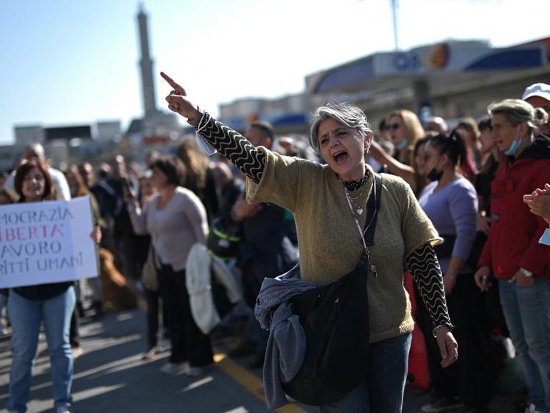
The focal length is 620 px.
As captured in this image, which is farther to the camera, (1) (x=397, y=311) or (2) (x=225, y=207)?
(2) (x=225, y=207)

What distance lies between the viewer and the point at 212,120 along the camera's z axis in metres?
2.56

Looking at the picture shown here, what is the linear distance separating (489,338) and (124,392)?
10.5 feet

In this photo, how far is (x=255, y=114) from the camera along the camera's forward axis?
57.5 metres

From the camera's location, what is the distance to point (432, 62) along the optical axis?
28592 millimetres

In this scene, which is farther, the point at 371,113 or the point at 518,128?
the point at 371,113

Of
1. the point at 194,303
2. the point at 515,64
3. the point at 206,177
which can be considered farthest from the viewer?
the point at 515,64

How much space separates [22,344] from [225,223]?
2.01 metres

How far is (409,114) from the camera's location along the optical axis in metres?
6.15

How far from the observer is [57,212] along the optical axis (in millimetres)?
5362

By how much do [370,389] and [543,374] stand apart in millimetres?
1766

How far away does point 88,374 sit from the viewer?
632 cm

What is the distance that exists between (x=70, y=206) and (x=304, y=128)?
53078 millimetres

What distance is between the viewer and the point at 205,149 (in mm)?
2602

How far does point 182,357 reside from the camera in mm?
6222

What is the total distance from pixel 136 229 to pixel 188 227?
751 millimetres

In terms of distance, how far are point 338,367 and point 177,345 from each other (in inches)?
156

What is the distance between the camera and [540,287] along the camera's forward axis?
382cm

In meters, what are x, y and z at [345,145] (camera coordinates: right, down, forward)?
(0.31, -0.27, 2.69)

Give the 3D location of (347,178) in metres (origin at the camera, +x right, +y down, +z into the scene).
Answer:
(0.32, -0.13, 2.75)

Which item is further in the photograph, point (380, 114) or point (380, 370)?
point (380, 114)

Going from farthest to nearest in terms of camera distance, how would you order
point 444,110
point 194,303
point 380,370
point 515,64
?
point 444,110 > point 515,64 > point 194,303 > point 380,370

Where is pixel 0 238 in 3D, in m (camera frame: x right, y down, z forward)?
(-2.35, 0.27, 5.33)
